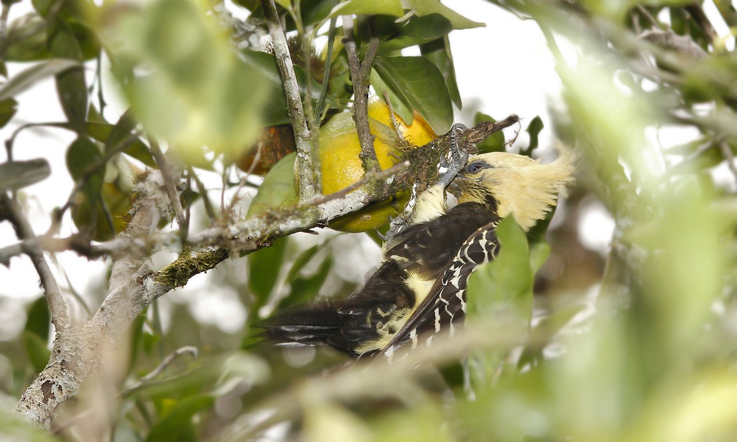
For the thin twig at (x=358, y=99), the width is 0.3 in.
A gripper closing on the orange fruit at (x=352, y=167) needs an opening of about 3.1 in.
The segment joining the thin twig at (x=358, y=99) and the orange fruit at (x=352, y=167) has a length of 1.6 in.
